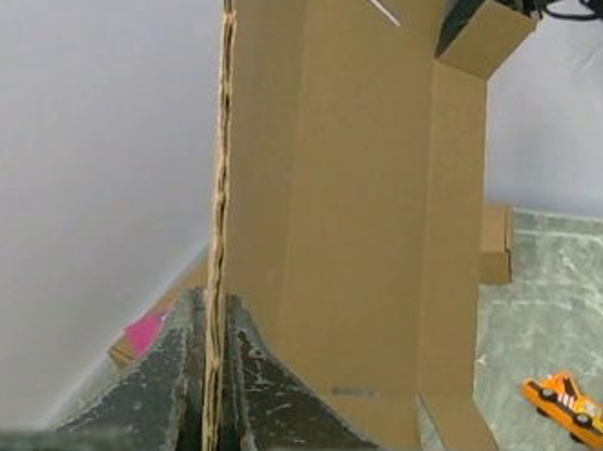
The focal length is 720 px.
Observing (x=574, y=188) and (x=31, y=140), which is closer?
(x=31, y=140)

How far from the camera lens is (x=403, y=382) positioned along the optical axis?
0.489 m

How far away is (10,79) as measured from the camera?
718 mm

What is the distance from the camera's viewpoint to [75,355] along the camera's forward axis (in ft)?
2.881

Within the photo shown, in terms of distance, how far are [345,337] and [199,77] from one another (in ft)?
2.125

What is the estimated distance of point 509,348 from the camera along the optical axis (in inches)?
31.10

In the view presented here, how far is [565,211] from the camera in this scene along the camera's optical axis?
99.2 cm

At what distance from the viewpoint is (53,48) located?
75.9cm

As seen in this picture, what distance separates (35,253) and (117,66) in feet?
0.812

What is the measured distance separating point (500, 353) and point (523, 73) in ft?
1.131

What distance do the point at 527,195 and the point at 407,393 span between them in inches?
22.95

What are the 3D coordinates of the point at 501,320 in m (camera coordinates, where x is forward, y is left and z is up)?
(0.823, -0.220, -0.106)

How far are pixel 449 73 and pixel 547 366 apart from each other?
1.206ft

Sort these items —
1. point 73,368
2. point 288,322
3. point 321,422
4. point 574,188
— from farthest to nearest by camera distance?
point 574,188
point 73,368
point 288,322
point 321,422

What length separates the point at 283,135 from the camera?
0.362 metres

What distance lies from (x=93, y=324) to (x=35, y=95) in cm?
30.6

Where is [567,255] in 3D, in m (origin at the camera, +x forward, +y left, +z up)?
(0.884, -0.313, -0.036)

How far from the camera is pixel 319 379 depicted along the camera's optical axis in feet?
1.304

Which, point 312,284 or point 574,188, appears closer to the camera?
point 312,284

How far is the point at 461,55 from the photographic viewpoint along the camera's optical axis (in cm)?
54.0

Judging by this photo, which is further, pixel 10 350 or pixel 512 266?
pixel 512 266

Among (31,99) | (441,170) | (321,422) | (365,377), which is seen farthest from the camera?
(31,99)

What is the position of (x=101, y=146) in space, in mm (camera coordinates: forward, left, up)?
(849, 245, 97)
